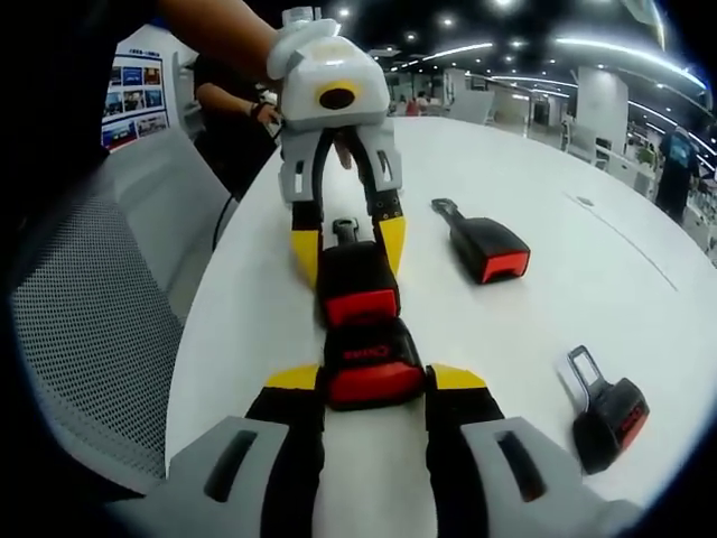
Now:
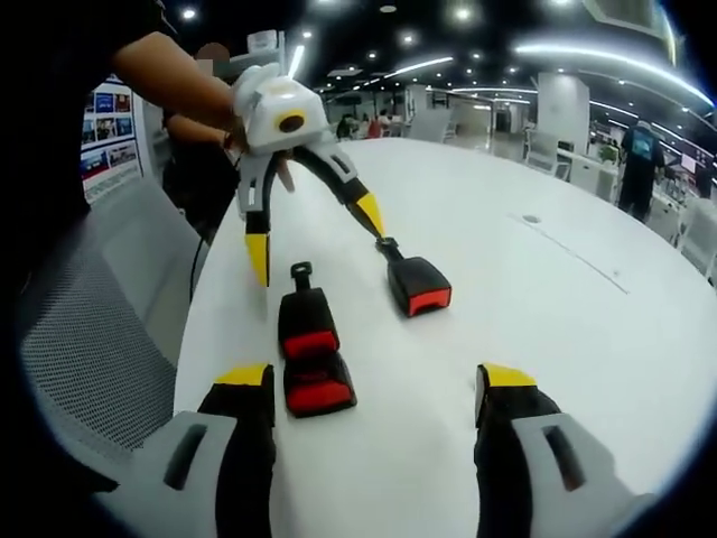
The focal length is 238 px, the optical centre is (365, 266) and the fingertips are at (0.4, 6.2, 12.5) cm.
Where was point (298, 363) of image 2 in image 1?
[346, 333]
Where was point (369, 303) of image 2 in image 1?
[430, 265]
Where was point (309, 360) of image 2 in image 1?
[362, 328]
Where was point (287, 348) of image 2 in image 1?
[329, 310]
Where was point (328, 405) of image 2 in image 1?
[392, 394]
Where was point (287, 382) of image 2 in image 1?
[331, 360]
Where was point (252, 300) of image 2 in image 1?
[286, 259]
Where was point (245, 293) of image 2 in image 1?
[278, 249]
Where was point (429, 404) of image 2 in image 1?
[512, 391]
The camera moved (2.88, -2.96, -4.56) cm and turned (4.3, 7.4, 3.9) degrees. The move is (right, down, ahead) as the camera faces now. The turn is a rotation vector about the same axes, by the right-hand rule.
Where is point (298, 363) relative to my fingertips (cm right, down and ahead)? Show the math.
Same point in image 1: (346, 333)
Lens distortion: too large to triangulate
Estimated depth ≈ 17.6 cm
Right of the camera ≈ -5.4 cm
Down from the camera ≈ 7.9 cm
Offset = (right, down, depth) - fingertips = (-5.4, 7.9, 17.6) - (0.4, 6.2, 12.5) = (-5.8, 1.7, 5.1) cm
Would closing now pinch that exact spot? no
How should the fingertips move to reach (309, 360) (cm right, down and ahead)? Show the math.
Same point in image 1: (362, 328)
Lens distortion: too large to triangulate
Estimated depth ≈ 18.0 cm
Right of the camera ≈ -4.5 cm
Down from the camera ≈ 7.7 cm
Offset = (right, down, depth) - fingertips = (-4.5, 7.7, 18.0) - (0.4, 6.2, 12.5) = (-4.9, 1.5, 5.5) cm
Would closing now pinch that exact spot? no
